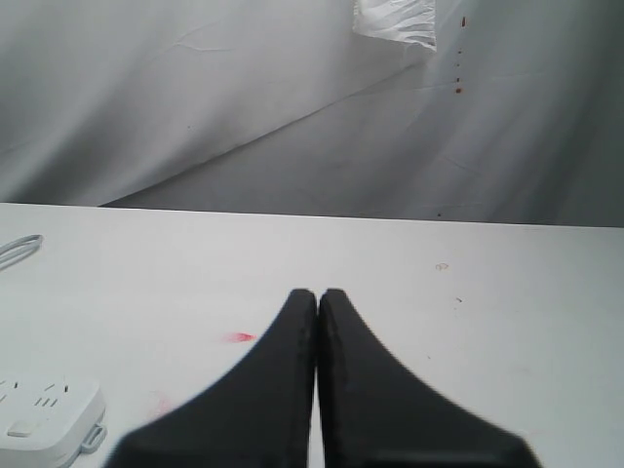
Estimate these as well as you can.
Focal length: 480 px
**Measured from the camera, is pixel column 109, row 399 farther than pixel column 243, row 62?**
No.

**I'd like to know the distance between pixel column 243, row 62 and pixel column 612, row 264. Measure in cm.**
69.7

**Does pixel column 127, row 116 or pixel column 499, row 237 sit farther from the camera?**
pixel column 127, row 116

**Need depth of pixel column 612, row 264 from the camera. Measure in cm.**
58.3

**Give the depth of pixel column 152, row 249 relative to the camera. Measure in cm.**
64.7

